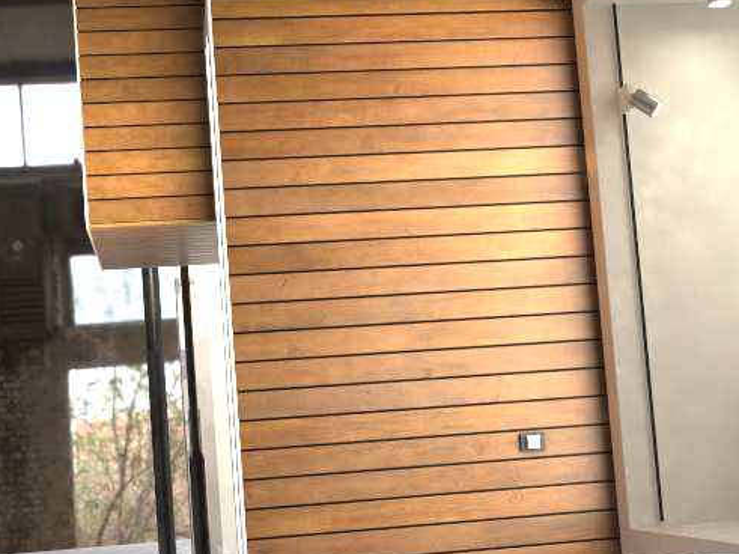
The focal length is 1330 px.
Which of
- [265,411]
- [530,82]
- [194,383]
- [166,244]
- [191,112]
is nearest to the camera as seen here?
[265,411]

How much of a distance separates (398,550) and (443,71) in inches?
89.2

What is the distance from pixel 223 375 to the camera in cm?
1022

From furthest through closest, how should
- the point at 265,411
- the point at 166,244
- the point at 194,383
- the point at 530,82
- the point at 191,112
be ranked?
the point at 194,383
the point at 166,244
the point at 191,112
the point at 530,82
the point at 265,411

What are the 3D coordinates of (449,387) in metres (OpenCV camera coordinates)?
(0.37, 0.52, 6.19)

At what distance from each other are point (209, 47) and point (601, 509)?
9.29 feet

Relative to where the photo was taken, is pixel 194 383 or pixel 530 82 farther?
pixel 194 383

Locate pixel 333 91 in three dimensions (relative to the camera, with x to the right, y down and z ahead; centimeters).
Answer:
(-17, -87, 631)

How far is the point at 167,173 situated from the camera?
7.33 metres

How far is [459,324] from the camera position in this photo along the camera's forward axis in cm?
624

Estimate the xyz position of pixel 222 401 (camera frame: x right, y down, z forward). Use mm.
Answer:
(-1130, 953, 10166)

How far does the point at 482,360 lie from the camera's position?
6235mm

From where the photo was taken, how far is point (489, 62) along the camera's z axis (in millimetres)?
6445

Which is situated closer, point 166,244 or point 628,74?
point 628,74

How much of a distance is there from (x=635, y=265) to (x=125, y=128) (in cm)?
291

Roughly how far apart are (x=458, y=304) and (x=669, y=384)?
41.0 inches

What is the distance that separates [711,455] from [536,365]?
90cm

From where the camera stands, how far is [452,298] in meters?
6.25

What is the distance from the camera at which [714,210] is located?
6.31 meters

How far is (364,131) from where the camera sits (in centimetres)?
631

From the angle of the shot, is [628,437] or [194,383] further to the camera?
[194,383]

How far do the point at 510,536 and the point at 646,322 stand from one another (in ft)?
3.85

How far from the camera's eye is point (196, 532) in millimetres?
9213
